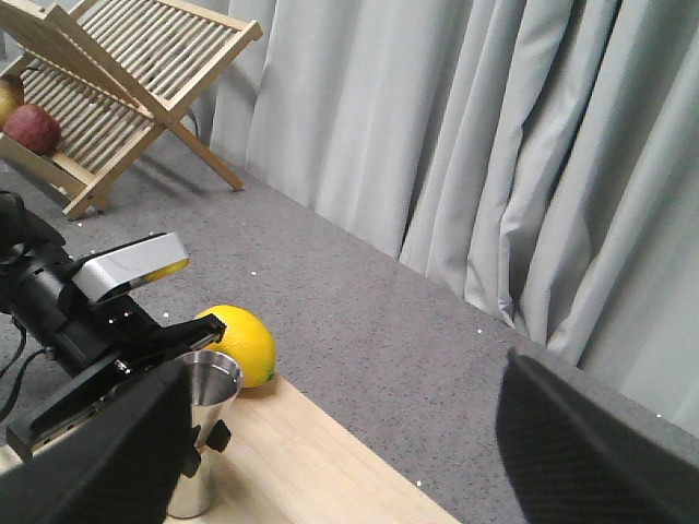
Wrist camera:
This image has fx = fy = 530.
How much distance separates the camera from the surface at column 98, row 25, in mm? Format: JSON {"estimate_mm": 985}
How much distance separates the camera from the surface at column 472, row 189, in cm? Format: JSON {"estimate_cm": 70.6}
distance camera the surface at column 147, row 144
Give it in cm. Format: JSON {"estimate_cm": 76.1}
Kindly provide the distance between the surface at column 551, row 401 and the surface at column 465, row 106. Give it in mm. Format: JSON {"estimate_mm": 617}
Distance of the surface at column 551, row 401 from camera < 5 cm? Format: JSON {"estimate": false}
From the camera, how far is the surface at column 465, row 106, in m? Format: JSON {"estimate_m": 0.665}
